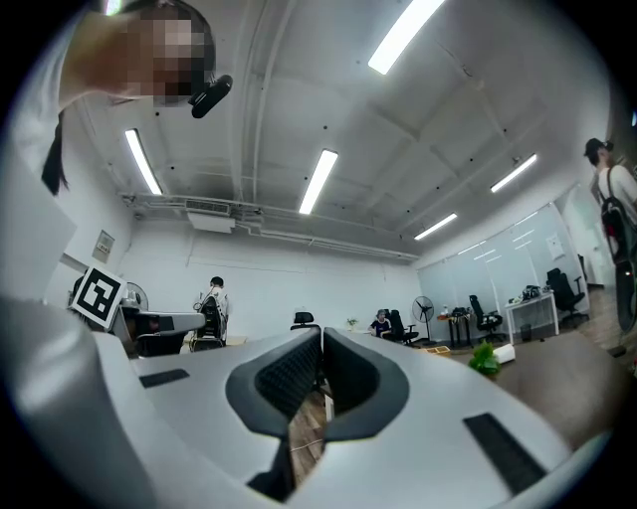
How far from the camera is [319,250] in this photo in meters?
3.810

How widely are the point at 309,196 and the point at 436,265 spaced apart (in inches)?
167.79

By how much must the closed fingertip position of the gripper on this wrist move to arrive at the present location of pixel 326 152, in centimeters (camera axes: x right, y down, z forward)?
(6.5, -122.7, 141.8)

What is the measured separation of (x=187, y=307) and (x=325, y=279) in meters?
3.039

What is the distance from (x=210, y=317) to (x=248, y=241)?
234.7cm

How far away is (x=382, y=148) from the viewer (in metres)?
2.275

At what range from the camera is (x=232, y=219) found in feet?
8.493

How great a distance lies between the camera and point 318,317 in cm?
312.9

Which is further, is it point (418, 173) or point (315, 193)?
point (418, 173)

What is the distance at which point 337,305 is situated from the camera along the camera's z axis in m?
3.380

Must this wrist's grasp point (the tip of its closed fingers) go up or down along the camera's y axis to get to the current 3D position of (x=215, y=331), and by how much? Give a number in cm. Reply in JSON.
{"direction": "down", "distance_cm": 67.5}

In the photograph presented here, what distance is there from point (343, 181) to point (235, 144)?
2140 millimetres

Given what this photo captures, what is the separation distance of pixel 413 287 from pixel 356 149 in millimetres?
4350

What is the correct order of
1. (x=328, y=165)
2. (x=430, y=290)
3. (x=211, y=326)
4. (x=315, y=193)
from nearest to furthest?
(x=211, y=326) < (x=328, y=165) < (x=315, y=193) < (x=430, y=290)

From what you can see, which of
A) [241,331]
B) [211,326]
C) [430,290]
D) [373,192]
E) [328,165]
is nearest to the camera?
[211,326]

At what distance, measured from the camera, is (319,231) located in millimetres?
3830

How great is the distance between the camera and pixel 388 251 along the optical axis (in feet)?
12.773

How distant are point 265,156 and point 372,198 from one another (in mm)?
2431

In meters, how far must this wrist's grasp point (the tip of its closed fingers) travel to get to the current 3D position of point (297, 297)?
3.199

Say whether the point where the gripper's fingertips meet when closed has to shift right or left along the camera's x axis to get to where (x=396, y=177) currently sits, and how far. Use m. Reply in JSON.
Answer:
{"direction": "right", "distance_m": 1.493}

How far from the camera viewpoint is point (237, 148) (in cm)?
174.5

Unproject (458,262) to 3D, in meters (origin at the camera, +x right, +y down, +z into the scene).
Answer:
(3.743, 0.222, 3.281)

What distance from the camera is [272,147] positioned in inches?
83.93

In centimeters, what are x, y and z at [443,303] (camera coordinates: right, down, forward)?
(346.3, 139.5, 348.4)

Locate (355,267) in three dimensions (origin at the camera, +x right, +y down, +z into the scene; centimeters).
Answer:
(91.6, 35.3, 398.0)

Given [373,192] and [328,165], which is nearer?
[328,165]

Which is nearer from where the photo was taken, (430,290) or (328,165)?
(328,165)
